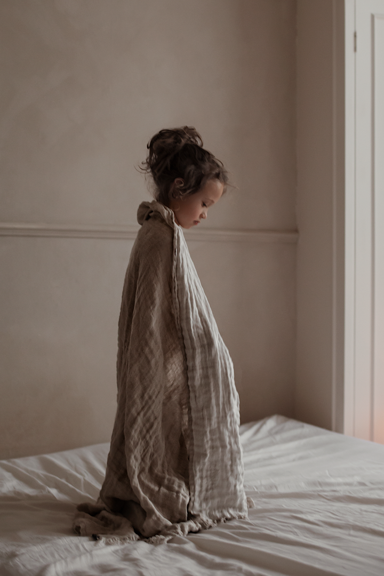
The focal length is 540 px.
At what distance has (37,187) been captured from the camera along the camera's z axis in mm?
2361

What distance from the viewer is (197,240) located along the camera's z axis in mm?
2725

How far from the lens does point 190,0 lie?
268 centimetres

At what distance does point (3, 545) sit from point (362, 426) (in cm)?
189

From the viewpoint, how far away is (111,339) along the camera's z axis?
2551mm

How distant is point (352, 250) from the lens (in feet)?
8.63

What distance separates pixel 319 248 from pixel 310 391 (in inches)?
30.0

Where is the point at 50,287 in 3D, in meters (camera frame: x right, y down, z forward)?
(-0.63, 0.00, 2.41)

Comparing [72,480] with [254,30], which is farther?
[254,30]

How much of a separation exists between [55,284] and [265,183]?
1.25 m

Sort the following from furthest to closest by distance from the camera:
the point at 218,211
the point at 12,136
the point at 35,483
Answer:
the point at 218,211
the point at 12,136
the point at 35,483

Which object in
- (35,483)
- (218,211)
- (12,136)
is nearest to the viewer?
(35,483)

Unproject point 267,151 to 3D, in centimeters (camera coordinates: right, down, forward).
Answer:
(41, -74, 292)

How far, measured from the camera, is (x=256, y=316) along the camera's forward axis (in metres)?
2.92

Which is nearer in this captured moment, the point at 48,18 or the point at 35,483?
the point at 35,483

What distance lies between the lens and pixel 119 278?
2.55 m

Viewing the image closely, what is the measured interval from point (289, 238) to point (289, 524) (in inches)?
70.7

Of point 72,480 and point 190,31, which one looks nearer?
point 72,480

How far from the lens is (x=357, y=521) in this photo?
1466mm

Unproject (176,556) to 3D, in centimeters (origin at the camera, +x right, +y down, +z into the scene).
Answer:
(-4, 63, 126)

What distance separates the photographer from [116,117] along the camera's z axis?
2.52m

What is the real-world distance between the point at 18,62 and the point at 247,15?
1.25 meters

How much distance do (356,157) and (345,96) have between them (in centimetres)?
30
